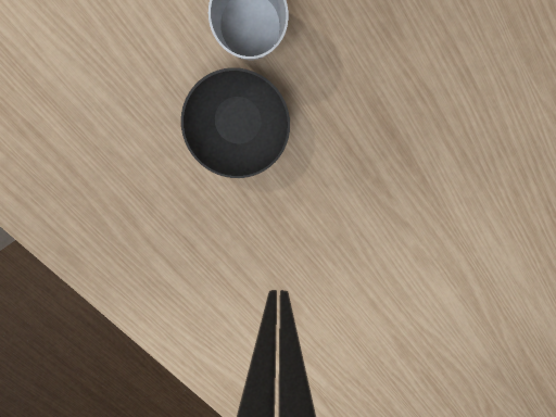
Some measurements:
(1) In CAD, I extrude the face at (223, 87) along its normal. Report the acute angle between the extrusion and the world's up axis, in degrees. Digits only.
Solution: 44
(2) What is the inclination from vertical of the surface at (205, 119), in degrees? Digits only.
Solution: 50
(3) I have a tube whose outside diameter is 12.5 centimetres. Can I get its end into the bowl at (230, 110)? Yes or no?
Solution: No.
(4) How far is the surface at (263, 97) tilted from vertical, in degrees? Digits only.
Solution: 45
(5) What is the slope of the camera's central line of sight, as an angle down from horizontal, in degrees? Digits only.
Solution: 69
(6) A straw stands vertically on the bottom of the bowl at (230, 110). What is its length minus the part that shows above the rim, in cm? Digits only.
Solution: 3.2
